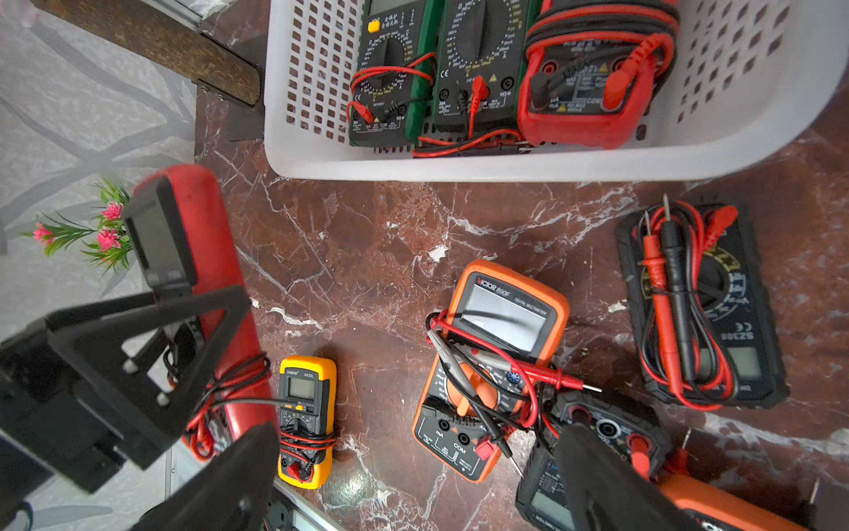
### Scanning the photo from top to bottom, which of the dark green meter at column 399, row 34 or the orange multimeter at column 505, row 308 would you reach last?
The orange multimeter.

### Which edge of the image, left or right, is the gripper closer to than the orange multimeter at column 505, row 308 is?
Left.

### Is the part of the basket at column 753, row 82 lost if only the left half of the frame is kept?
Yes.

